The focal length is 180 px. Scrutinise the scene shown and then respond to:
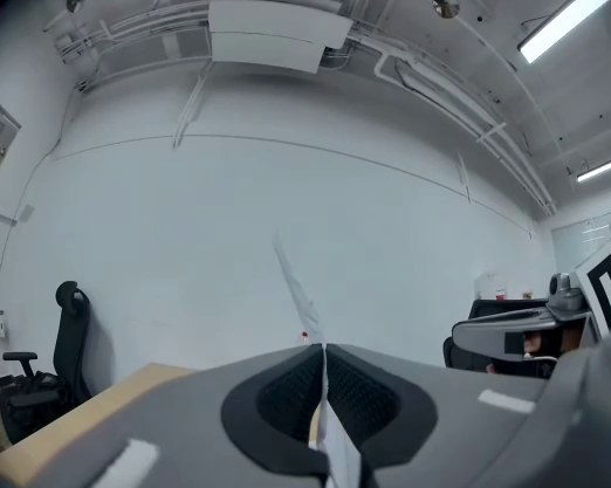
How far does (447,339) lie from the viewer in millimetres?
521

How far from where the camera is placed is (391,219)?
1137 millimetres

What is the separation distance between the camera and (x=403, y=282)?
103.5 centimetres

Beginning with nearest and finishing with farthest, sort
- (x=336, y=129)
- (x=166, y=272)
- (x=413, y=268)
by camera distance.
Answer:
(x=166, y=272) < (x=413, y=268) < (x=336, y=129)

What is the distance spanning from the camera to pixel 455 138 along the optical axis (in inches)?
69.93

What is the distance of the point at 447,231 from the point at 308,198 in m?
1.233

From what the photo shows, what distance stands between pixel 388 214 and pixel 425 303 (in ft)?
2.268

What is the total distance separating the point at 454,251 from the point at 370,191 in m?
0.938

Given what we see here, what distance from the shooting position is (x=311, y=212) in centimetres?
102.7

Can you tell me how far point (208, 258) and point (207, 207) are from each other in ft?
0.915

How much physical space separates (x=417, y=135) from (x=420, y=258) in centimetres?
137.6

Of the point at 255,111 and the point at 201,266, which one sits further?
the point at 255,111

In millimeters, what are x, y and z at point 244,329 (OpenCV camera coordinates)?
(-312, 418, 802)

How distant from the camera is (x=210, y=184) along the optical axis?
0.950m

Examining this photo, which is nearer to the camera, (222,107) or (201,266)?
(201,266)

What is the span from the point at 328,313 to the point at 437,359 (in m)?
0.973

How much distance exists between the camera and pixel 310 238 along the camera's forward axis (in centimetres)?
98.7

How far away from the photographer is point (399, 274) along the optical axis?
1.043 meters

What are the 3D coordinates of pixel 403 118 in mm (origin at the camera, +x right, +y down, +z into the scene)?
(1011, -1383, 1537)

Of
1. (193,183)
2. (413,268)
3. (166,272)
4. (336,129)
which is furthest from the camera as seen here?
(336,129)

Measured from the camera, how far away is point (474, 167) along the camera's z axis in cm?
170.5

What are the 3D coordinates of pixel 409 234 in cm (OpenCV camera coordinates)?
(73.9, -7.8, 114.1)

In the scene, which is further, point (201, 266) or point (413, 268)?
point (413, 268)
